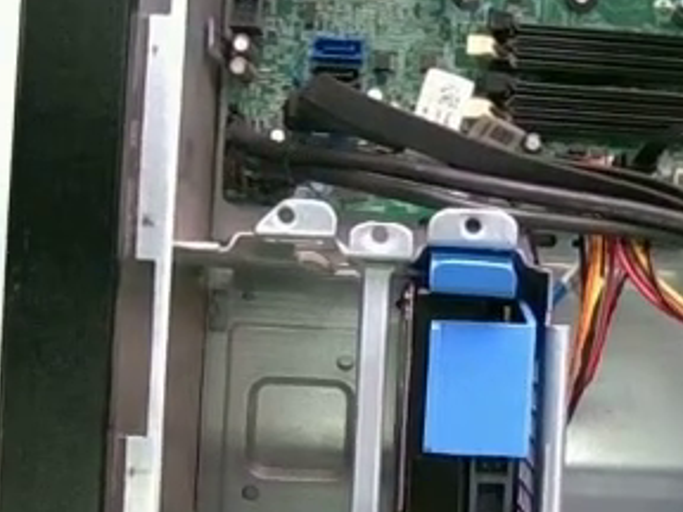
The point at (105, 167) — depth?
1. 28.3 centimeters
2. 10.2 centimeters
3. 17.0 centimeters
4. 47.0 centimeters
3.
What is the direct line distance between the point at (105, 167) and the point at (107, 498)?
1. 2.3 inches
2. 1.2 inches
1.
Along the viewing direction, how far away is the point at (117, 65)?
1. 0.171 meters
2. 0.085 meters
1.
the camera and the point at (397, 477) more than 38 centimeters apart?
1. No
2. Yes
1.
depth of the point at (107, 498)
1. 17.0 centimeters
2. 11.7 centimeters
1.
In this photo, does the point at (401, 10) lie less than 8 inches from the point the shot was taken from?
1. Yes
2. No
2.
